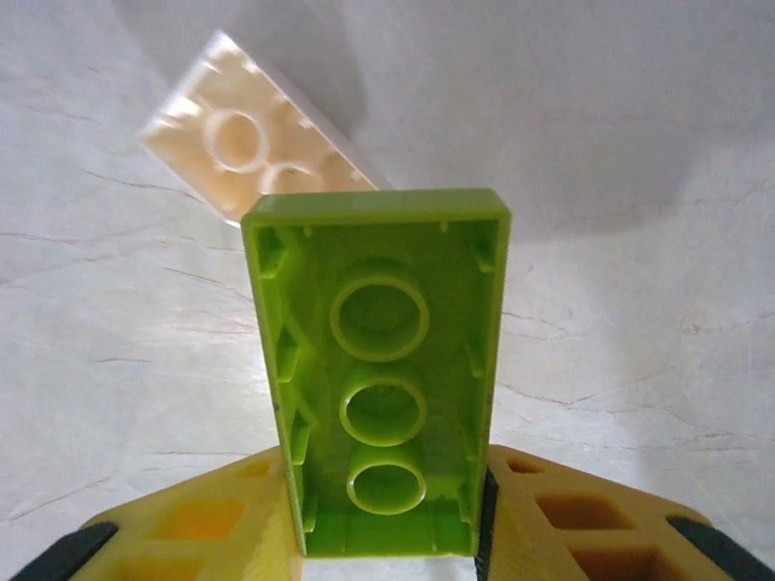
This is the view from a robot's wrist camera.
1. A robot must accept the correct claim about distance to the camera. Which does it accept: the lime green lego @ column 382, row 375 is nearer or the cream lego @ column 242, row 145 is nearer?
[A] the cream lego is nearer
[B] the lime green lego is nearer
[B]
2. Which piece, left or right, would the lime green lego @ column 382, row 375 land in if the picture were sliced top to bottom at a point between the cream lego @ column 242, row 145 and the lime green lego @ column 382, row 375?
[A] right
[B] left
[A]
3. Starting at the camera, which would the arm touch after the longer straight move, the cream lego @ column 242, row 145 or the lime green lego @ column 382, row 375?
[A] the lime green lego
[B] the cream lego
[B]
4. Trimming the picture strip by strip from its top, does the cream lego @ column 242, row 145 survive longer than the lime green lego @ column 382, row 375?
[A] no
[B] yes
[A]
